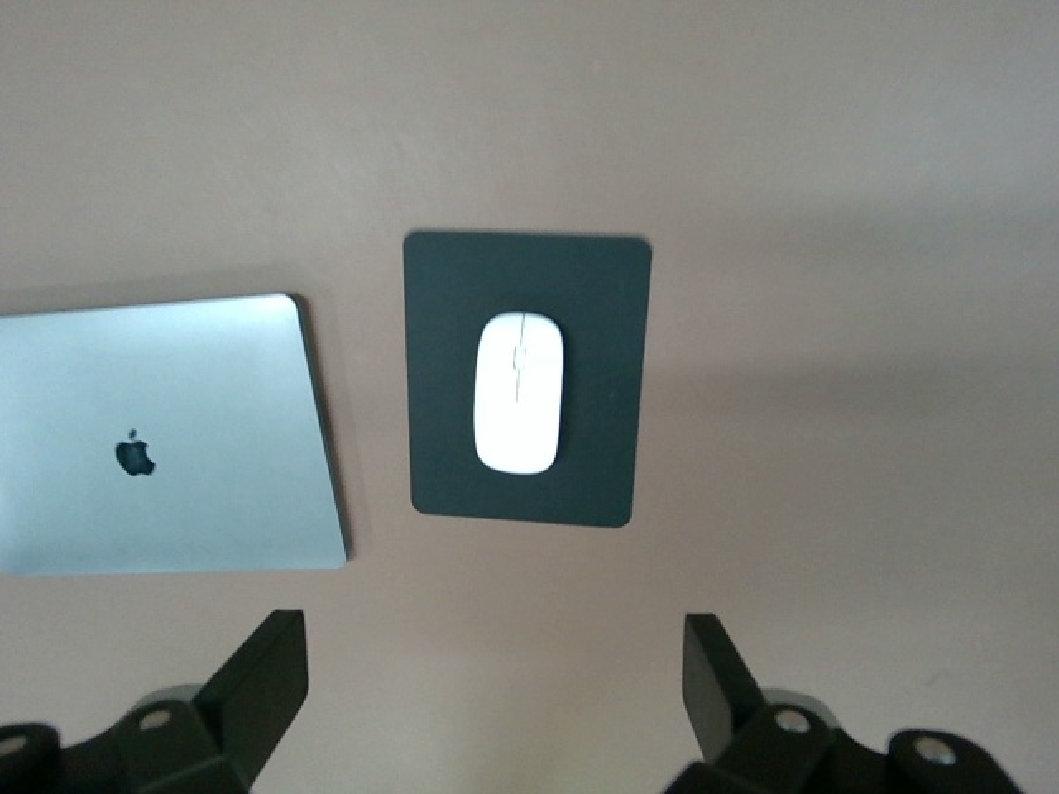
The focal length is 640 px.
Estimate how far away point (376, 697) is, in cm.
54.3
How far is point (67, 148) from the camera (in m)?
0.43
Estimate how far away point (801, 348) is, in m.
0.42
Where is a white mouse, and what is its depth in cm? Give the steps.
Pixel: (520, 348)
Endpoints: (513, 473), (523, 313)
Size in the image = √((523 - 513)² + (473 - 313)²) = 160 px
Actual size ≈ 11.3 cm
Depth = focal length × actual size / size in the image = 640 × 11.3 / 160 = 45.2 cm
